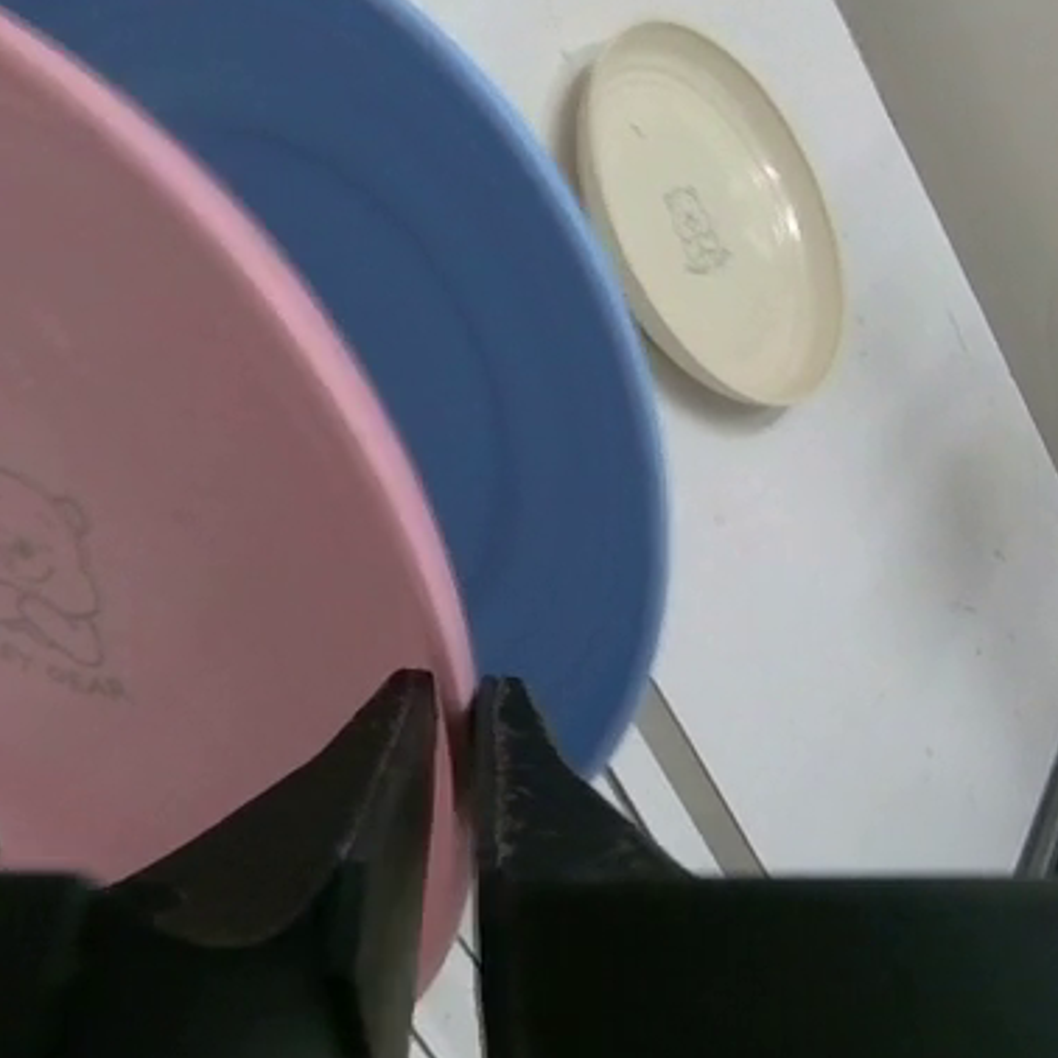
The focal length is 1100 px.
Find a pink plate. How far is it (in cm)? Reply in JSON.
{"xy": [85, 482], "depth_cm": 17.3}
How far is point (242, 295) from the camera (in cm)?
12.1
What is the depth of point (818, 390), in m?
0.605
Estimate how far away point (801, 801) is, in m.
0.518
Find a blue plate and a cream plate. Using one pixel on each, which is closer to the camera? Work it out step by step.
Blue plate: at (384, 160), depth ≈ 17.7 cm
Cream plate: at (701, 188), depth ≈ 56.3 cm
Comparison: 17.7 < 56.3
Closer: blue plate
